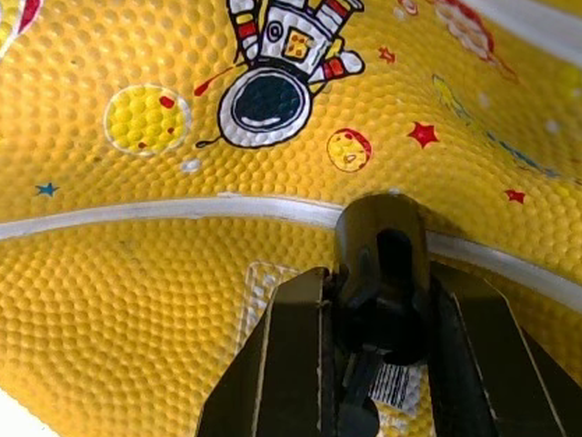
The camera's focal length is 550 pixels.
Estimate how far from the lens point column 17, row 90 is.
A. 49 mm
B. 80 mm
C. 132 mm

B. 80 mm

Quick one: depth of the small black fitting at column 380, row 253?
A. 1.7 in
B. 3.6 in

B. 3.6 in

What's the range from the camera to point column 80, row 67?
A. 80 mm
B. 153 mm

A. 80 mm

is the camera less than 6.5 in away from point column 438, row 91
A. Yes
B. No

A. Yes

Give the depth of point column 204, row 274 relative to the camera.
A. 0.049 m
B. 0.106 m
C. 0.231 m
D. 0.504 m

B. 0.106 m

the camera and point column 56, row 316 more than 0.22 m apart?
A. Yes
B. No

B. No

